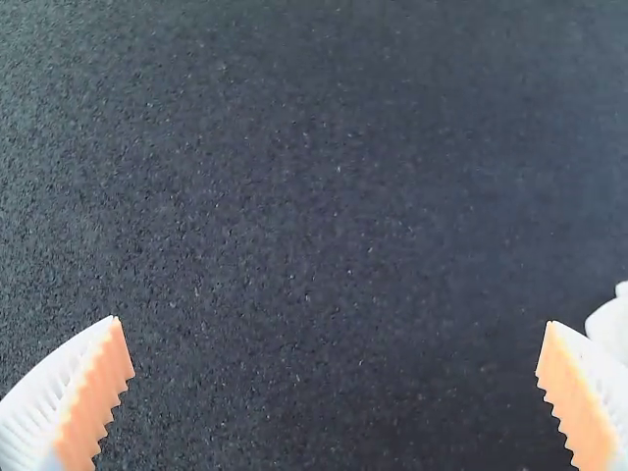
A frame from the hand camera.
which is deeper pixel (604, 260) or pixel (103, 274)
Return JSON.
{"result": "pixel (604, 260)"}
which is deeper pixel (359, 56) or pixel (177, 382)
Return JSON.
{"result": "pixel (359, 56)"}
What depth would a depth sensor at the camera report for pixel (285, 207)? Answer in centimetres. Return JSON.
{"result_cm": 21.4}
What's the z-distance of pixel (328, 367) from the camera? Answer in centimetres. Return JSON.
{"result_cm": 19.0}
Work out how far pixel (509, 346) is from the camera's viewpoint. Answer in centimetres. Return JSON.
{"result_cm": 20.7}
